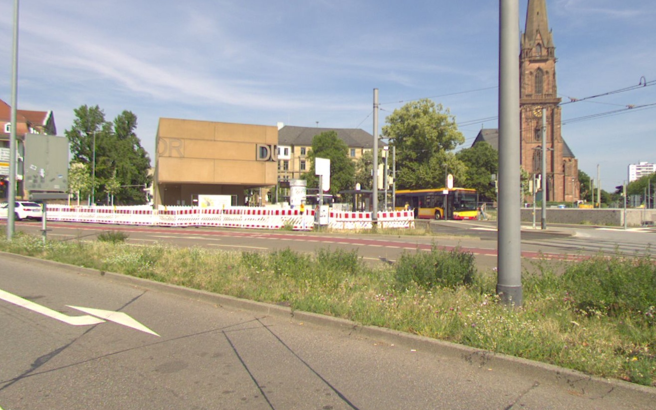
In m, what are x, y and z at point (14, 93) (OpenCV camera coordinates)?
(-10.11, -3.50, 16.49)

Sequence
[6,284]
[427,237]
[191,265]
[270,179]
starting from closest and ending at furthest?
[6,284] < [191,265] < [427,237] < [270,179]

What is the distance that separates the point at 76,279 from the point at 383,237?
13.6 metres

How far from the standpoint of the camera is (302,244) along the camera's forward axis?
1819 cm

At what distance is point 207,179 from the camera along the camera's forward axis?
38.9 meters

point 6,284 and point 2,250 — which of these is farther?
point 2,250

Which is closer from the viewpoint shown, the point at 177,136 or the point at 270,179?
the point at 177,136

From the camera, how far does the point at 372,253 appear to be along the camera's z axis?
15.3 metres

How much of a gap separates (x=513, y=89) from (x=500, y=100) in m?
0.20

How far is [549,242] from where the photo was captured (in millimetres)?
21209

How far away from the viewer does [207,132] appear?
38.9 metres

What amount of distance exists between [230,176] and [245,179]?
123 centimetres

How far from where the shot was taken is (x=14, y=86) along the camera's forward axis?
53.8 ft

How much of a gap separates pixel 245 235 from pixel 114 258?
1277 centimetres

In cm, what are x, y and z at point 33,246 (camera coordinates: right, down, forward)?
(-833, 112, 1450)

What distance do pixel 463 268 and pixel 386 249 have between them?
9.03 metres

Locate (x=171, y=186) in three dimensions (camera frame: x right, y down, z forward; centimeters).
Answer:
(-1283, -151, 4147)

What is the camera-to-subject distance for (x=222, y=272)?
355 inches

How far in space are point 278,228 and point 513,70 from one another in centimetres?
1906

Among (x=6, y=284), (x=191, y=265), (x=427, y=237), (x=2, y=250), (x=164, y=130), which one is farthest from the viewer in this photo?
(x=164, y=130)

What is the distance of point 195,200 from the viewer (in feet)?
138

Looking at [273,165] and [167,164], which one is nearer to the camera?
[167,164]

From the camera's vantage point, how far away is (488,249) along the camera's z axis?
16833mm
